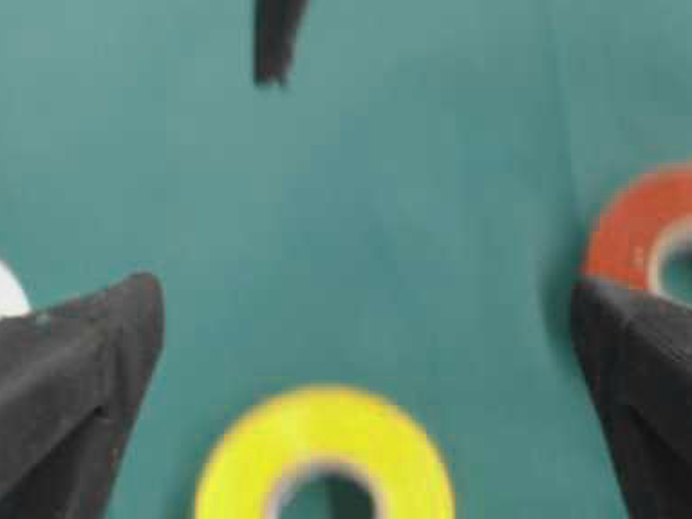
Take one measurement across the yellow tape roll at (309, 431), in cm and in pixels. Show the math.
Actual size ~ 7.5 cm
Opposite edges: (196, 514), (452, 514)
Size in the image = 452 - 196 = 256 px
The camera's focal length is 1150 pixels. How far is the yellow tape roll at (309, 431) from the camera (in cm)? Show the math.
Distance from the camera = focal length * actual size / size in the image = 1150 * 7.5 / 256 = 33.7 cm
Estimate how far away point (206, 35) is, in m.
0.412
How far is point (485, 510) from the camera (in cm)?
35.1
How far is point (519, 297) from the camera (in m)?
0.373
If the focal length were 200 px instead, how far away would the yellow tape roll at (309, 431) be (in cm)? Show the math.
Distance from the camera = focal length * actual size / size in the image = 200 * 7.5 / 256 = 5.9 cm
